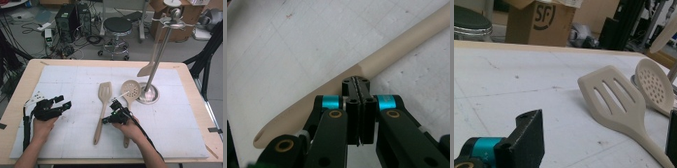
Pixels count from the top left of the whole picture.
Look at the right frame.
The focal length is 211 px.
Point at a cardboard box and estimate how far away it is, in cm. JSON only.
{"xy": [545, 21], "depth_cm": 170.4}
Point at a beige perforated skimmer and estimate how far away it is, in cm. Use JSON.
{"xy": [654, 86], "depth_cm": 39.1}
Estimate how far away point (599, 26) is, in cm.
325.6
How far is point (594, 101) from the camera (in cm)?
28.4
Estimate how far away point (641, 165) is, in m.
0.237
